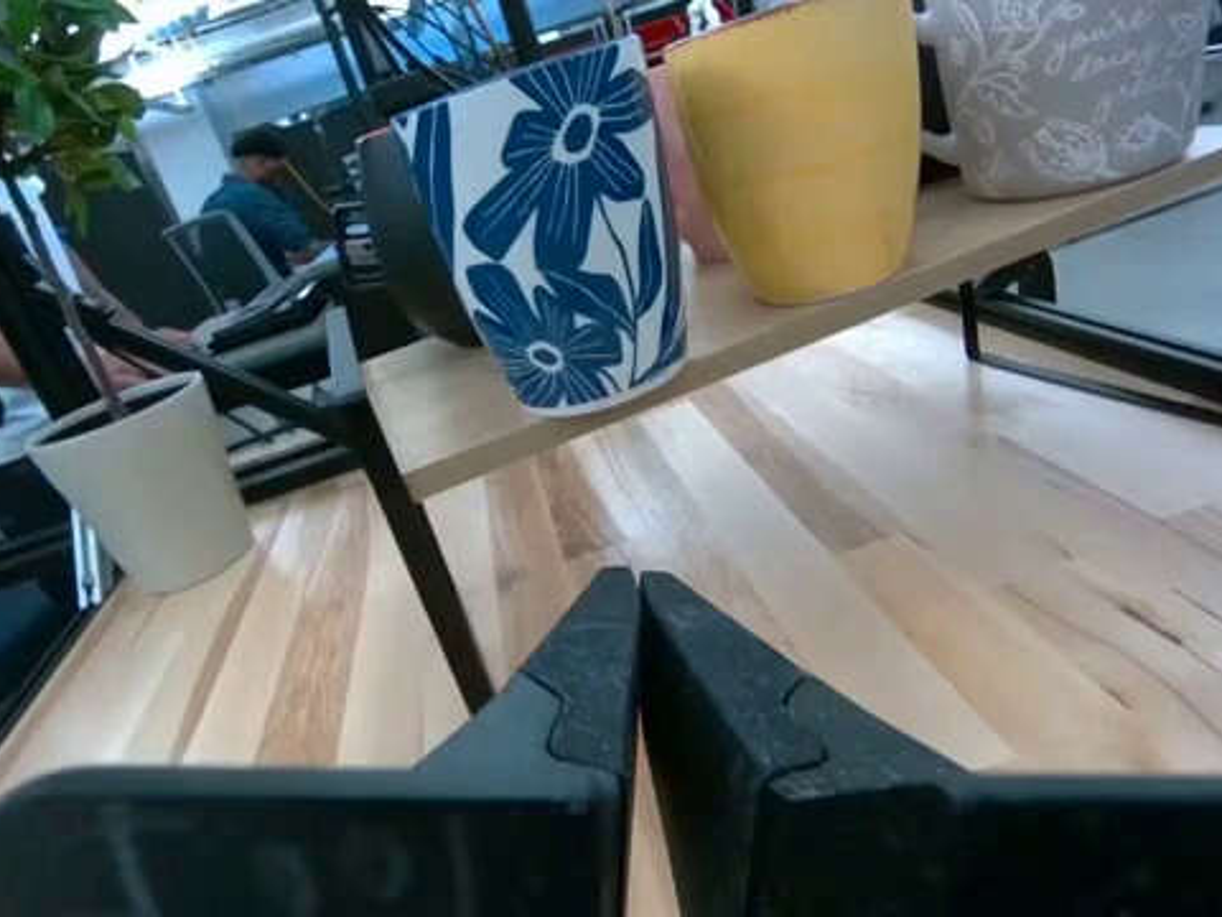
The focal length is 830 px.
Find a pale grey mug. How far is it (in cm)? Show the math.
Position in the image: (1060, 92)
Edges: (945, 100), (1200, 100)
Span in the image = 1200 - 945 = 255 px
Real span ≈ 10.5 cm
Depth = focal length · real span / span in the image = 830 · 10.5 / 255 = 34.2 cm
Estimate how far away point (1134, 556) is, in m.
0.36
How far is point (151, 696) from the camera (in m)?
0.50
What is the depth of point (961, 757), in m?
0.29
